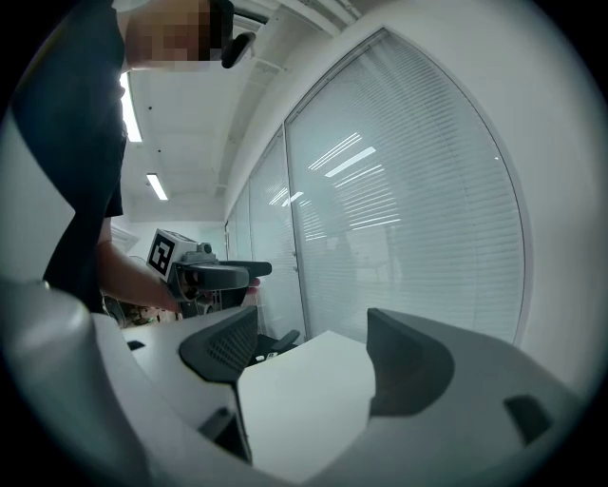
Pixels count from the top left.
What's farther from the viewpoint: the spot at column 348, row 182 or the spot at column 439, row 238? The spot at column 348, row 182 is further.
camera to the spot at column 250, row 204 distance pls Depth: 185.1 centimeters.
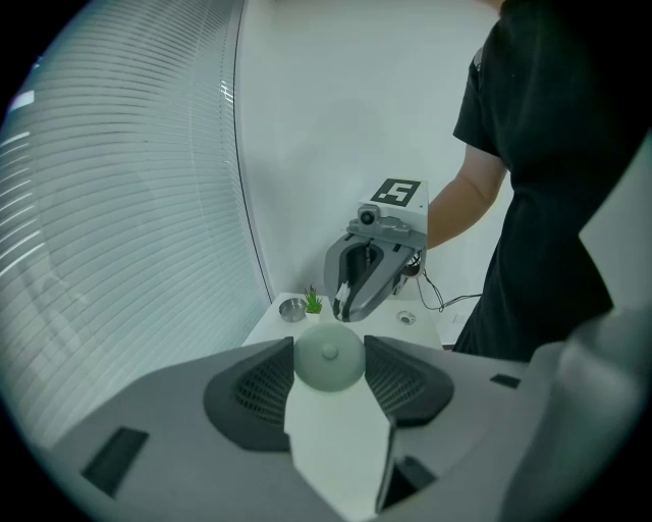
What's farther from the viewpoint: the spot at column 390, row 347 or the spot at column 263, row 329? The spot at column 263, row 329 is further.
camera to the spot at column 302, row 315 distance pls Depth: 52.5 centimeters.
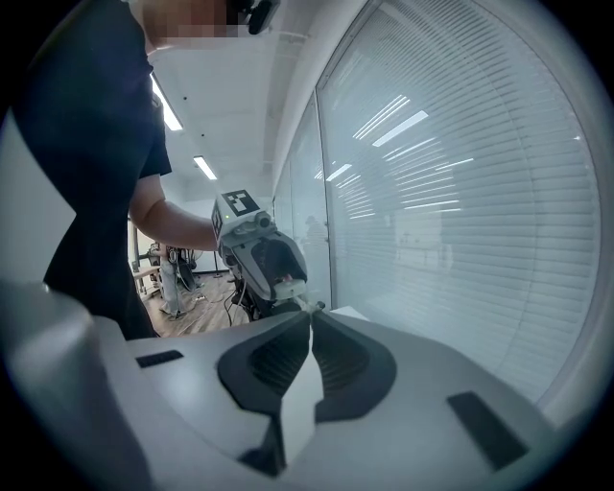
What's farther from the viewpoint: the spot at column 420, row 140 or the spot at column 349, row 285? The spot at column 349, row 285 is further.
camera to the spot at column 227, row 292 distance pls Depth: 289.4 centimeters.
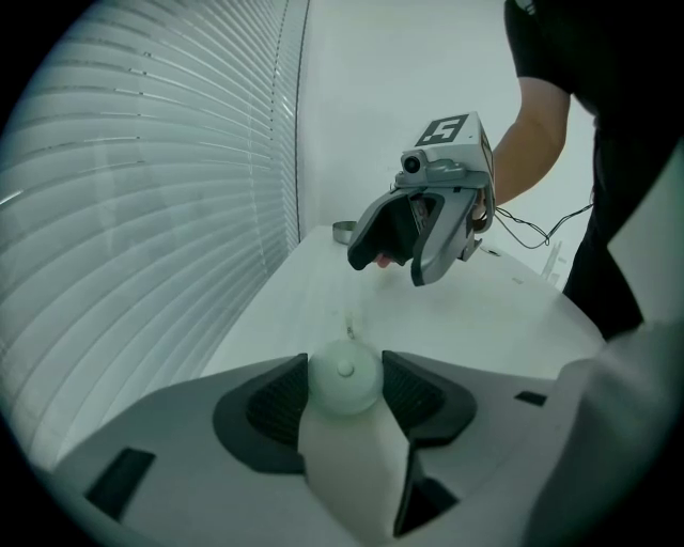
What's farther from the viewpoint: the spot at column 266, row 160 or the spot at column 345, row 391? The spot at column 266, row 160 is further.
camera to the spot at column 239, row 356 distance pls Depth: 12.0 centimeters.
